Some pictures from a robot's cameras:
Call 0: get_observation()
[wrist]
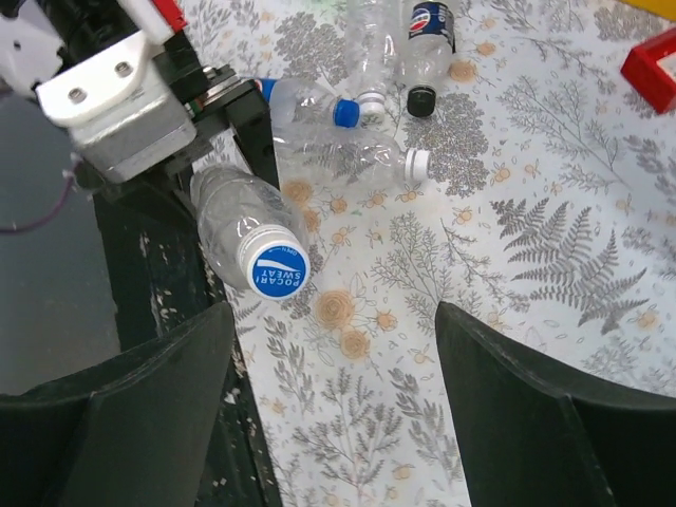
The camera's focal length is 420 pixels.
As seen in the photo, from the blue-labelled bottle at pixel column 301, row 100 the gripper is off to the right.
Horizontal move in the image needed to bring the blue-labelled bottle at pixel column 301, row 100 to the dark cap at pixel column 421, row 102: right.
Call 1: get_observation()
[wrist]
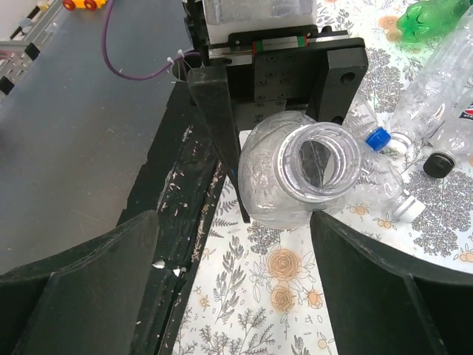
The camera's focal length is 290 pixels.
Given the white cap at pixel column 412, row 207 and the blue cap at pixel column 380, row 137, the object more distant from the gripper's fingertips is the blue cap.
